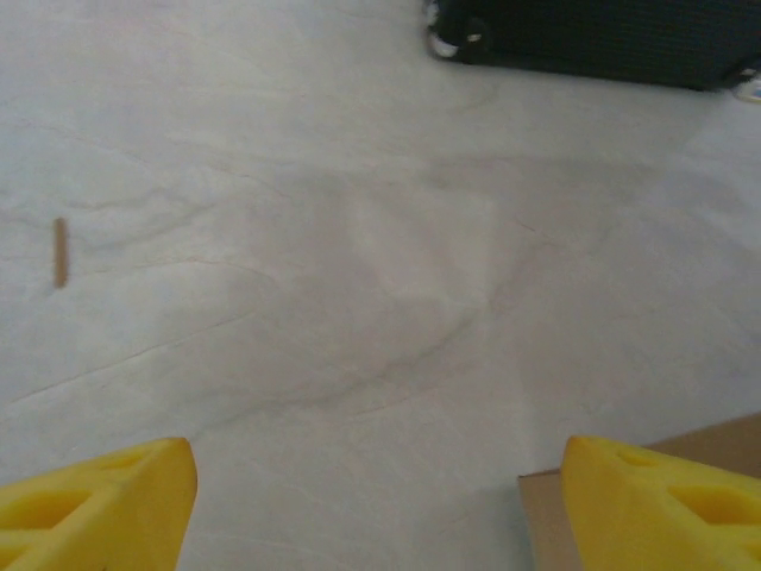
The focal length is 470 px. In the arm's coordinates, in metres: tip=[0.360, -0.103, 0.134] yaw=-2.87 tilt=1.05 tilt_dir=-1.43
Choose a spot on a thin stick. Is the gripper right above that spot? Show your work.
Thin stick: at (60, 225)
Spot straight below the gripper: (313, 527)
Gap right in the picture ≈ -0.135 m
Gap up in the picture ≈ 0.130 m
Picture right, in the arm's axes = (cos(yaw), sin(yaw)) = (cos(-2.87), sin(-2.87)) = (-0.963, -0.268)
Picture up, in the arm's axes = (-sin(yaw), cos(yaw)) = (0.268, -0.963)
Move = gap right × picture right + gap up × picture up = -0.135 × (-0.963, -0.268) + 0.130 × (0.268, -0.963) = (0.165, -0.089) m
Target = tip + move = (0.360, -0.103) + (0.165, -0.089) = (0.525, -0.192) m
Length of the move = √(0.165² + (-0.089)²) = 0.187 m
Lined up (within 0.02 m)? 0.187 ≥ 0.02, so no
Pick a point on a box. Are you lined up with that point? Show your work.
Box: at (538, 487)
Spot straight below the gripper: (313, 527)
Gap right in the picture ≈ 0.088 m
Gap up in the picture ≈ 0.014 m
Picture right, in the arm's axes = (cos(yaw), sin(yaw)) = (cos(-2.87), sin(-2.87)) = (-0.963, -0.268)
Picture up, in the arm's axes = (-sin(yaw), cos(yaw)) = (0.268, -0.963)
Move = gap right × picture right + gap up × picture up = 0.088 × (-0.963, -0.268) + 0.014 × (0.268, -0.963) = (-0.081, -0.037) m
Target = tip + move = (0.360, -0.103) + (-0.081, -0.037) = (0.279, -0.140) m
Length of the move = √((-0.081)² + (-0.037)²) = 0.089 m
Lined up (within 0.02 m)? 0.089 ≥ 0.02, so no
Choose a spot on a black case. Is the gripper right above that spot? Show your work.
Black case: at (698, 44)
Spot straight below the gripper: (313, 527)
Gap right in the picture ≈ 0.274 m
Gap up in the picture ≈ 0.339 m
Picture right, in the arm's axes = (cos(yaw), sin(yaw)) = (cos(-2.87), sin(-2.87)) = (-0.963, -0.268)
Picture up, in the arm's axes = (-sin(yaw), cos(yaw)) = (0.268, -0.963)
Move = gap right × picture right + gap up × picture up = 0.274 × (-0.963, -0.268) + 0.339 × (0.268, -0.963) = (-0.173, -0.400) m
Target = tip + move = (0.360, -0.103) + (-0.173, -0.400) = (0.187, -0.503) m
Length of the move = √((-0.173)² + (-0.400)²) = 0.436 m
Lined up (within 0.02 m)? 0.436 ≥ 0.02, so no
